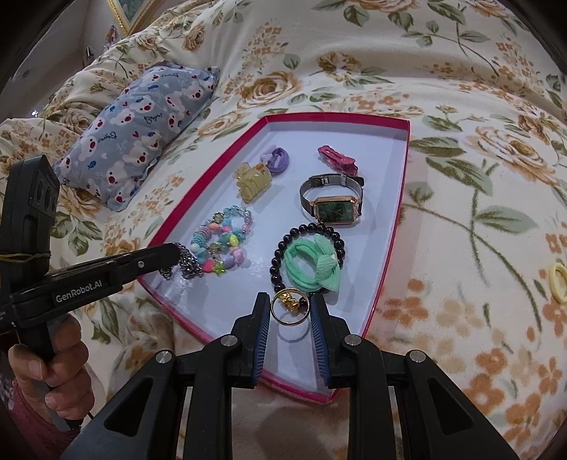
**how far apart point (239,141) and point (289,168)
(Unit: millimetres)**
90 millimetres

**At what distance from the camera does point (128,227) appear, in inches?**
13.9 inches

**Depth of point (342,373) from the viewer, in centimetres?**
6.6 centimetres

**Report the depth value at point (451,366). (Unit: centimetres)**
8.4 centimetres

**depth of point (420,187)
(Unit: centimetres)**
17.9 centimetres

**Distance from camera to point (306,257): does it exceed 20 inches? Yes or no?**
No

